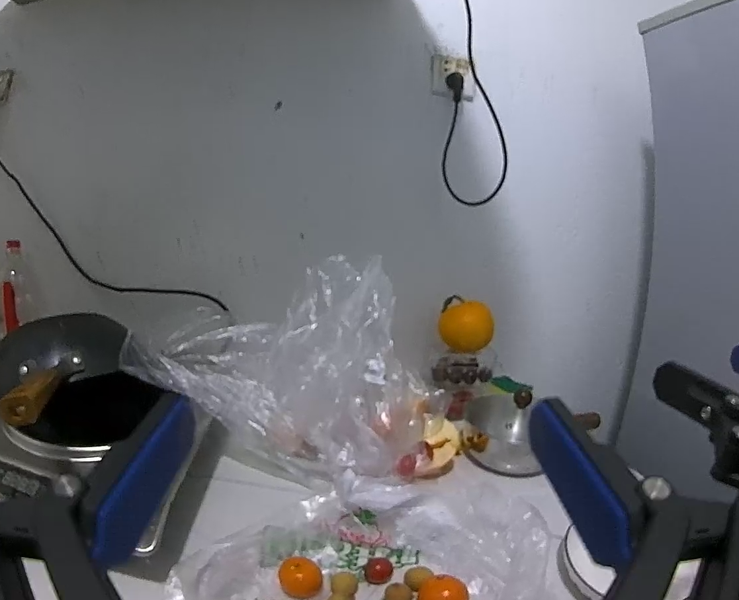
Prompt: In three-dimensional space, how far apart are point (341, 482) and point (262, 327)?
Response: ~0.280 m.

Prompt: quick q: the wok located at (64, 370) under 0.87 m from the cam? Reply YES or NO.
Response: YES.

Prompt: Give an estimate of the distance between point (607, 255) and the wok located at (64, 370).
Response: ~1.069 m.

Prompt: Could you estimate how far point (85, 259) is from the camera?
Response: ~0.627 m.

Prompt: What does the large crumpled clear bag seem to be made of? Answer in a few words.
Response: Thin clear plastic

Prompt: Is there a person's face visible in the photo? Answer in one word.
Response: No

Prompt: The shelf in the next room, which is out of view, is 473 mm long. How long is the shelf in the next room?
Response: The shelf in the next room is 473 mm long.

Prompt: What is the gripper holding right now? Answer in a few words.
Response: Nothing, it is empty.

